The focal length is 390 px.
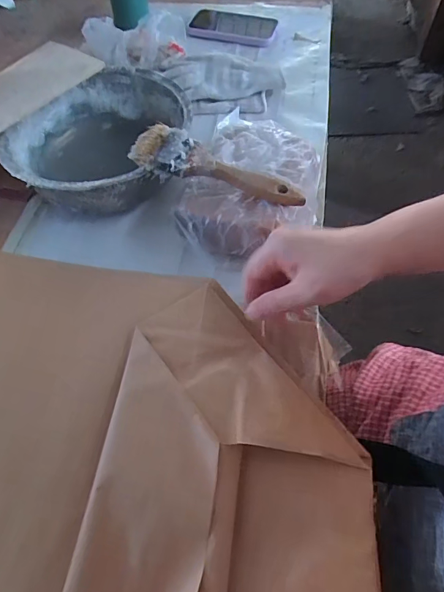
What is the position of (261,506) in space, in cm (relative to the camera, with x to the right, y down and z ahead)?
(2.6, 14.1, 26.1)

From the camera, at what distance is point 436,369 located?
0.40m

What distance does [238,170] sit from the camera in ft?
1.23

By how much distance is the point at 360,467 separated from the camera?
0.881ft

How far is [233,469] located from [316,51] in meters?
0.65

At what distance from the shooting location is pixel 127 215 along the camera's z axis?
1.429 feet

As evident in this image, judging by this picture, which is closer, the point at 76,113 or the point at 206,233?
the point at 206,233

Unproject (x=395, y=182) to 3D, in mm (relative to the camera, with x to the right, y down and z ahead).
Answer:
(623, -408, 1425)

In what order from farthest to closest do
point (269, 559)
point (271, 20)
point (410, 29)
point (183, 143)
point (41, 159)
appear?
1. point (410, 29)
2. point (271, 20)
3. point (41, 159)
4. point (183, 143)
5. point (269, 559)

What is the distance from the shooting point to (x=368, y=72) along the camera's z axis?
1.73 m

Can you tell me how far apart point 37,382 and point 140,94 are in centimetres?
38.3

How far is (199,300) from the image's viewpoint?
336 mm

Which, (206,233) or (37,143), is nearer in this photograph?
(206,233)

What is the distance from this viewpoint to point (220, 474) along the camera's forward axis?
260 millimetres

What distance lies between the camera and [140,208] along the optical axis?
43.5 cm

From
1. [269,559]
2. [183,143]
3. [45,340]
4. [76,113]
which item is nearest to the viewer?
[269,559]

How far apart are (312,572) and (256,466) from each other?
0.221ft

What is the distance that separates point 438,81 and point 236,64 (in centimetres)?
150.3

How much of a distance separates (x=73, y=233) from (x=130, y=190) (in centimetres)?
8.4

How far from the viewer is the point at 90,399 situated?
0.31 metres

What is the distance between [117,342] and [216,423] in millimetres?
115

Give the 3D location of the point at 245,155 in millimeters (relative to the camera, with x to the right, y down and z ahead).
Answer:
(25, -152, 420)

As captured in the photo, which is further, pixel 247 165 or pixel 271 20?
pixel 271 20
